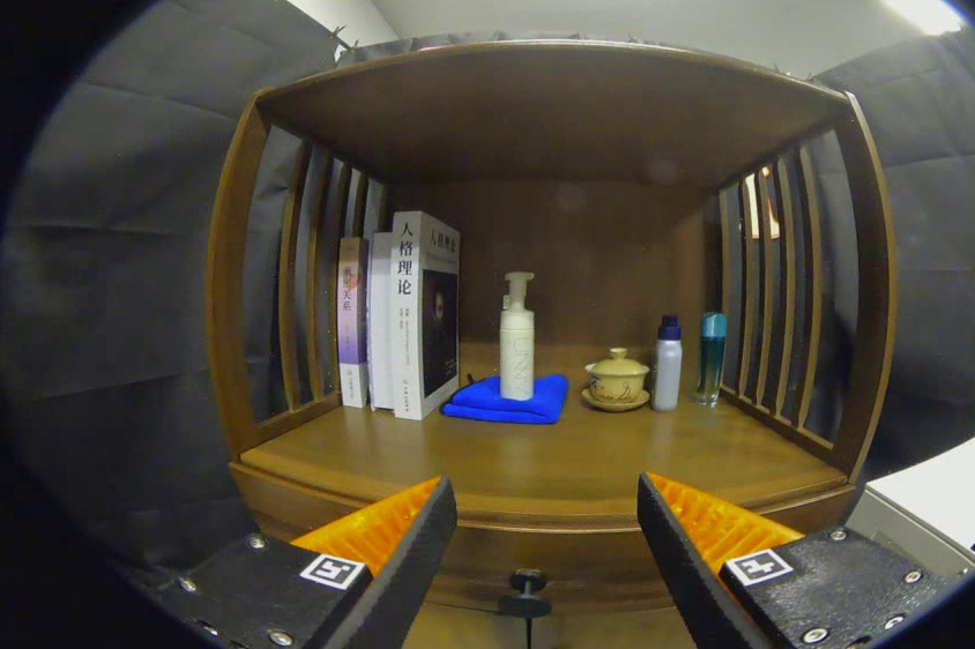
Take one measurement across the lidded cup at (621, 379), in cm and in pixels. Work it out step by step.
Actual span ≈ 7.2 cm
Edge pixels: (587, 379), (645, 379)
Span in pixels = 645 − 587 = 58 px
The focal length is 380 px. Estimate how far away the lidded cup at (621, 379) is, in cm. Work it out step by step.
Depth = focal length × actual span / span in pixels = 380 × 7.2 / 58 = 47.2 cm
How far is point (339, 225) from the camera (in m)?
0.409
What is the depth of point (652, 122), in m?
0.321
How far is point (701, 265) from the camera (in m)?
0.557
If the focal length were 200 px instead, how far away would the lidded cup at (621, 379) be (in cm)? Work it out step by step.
Depth = focal length × actual span / span in pixels = 200 × 7.2 / 58 = 24.8 cm
